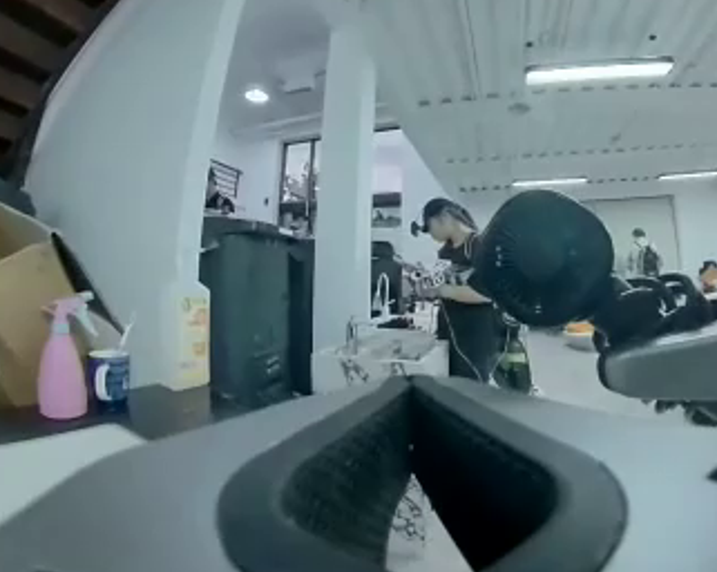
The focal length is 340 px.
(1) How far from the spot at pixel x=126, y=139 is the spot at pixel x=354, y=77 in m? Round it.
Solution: ~1.2 m
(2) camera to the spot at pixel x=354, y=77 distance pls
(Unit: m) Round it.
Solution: 1.7 m, roughly.
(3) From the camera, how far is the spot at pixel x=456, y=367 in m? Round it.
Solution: That's 1.5 m.
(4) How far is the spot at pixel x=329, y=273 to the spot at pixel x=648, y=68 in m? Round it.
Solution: Best guess: 2.6 m.
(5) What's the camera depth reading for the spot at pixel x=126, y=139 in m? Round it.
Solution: The depth is 1.2 m.
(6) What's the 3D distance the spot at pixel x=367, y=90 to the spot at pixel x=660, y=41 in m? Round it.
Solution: About 2.4 m.
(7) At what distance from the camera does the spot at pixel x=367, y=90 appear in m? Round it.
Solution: Depth: 1.7 m.
